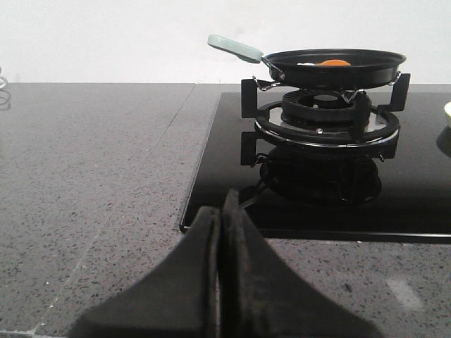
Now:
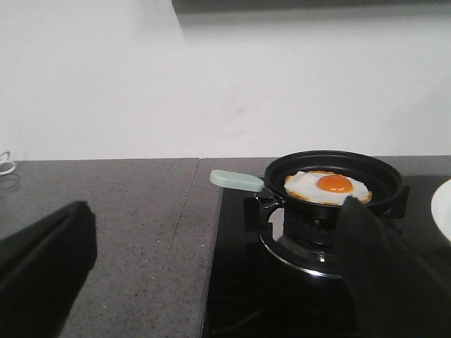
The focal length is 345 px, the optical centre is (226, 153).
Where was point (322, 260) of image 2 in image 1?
[320, 132]
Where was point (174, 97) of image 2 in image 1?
[171, 14]
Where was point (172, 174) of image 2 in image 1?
[167, 92]
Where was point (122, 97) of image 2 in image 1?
[117, 13]
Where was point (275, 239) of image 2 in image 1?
[272, 122]
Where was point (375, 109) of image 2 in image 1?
[376, 31]
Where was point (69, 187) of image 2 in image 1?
[61, 98]
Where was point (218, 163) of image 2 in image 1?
[214, 86]
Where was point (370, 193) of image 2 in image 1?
hidden
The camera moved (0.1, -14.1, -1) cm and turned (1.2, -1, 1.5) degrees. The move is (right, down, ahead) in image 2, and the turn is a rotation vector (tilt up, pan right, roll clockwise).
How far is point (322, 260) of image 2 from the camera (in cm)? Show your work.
In image 1: (320, 132)
Lens distortion: small
With the camera's turn undone = (320, 132) rotated by (-1.2, 1, -1.5) degrees = (326, 137)
Shift in y = 137 − 260 = -123 px
Pixels from centre = 137 − 153 = -16 px
Depth = (focal length × move down − pixels from centre × move ahead) ÷ shift = (345 × (-14.1) − (-16) × (-1)) ÷ (-123) = (-4864.5 − 16) ÷ (-123) = -4880.5 ÷ (-123) = 39.7 cm
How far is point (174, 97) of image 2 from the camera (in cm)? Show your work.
In image 1: (171, 14)
Lens distortion: small
With the camera's turn undone = (171, 14) rotated by (-1.2, 1, -1.5) degrees = (174, 24)
Shift in y = 24 − 97 = -73 px
Pixels from centre = 24 − 153 = -129 px
Depth = (focal length × move down − pixels from centre × move ahead) ÷ shift = (345 × (-14.1) − (-129) × (-1)) ÷ (-73) = (-4864.5 − 129) ÷ (-73) = -4993.5 ÷ (-73) = 68.4 cm
